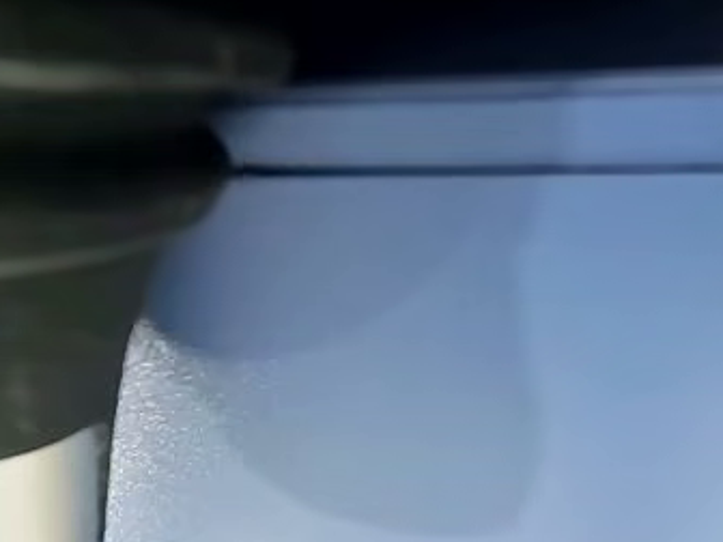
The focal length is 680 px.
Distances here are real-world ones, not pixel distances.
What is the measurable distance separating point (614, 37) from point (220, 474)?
0.269ft

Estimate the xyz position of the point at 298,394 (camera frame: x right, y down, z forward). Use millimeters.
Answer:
(-10, 18, 99)

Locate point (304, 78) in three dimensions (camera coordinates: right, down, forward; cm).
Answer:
(-0.6, -2.1, 7.5)

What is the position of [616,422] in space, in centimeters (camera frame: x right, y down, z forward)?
(3.4, 2.0, 8.9)

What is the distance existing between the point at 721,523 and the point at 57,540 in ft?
0.30

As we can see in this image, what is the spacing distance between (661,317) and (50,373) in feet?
0.23

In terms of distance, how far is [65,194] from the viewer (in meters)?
0.07

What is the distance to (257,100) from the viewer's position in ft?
0.24

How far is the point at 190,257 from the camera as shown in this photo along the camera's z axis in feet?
0.28

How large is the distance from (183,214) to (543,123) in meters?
0.04

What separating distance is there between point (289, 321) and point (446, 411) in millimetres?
28

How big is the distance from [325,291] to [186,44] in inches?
1.64

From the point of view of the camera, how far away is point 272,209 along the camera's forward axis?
0.08 meters

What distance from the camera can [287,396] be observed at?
98 mm

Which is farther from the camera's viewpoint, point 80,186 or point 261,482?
point 261,482

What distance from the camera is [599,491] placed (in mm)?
94

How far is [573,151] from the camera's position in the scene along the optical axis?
2.87 inches

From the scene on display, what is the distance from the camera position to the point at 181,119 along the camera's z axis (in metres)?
0.07

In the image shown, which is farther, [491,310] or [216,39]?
[491,310]

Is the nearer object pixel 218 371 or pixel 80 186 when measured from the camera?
pixel 80 186

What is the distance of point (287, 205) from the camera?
0.268 feet
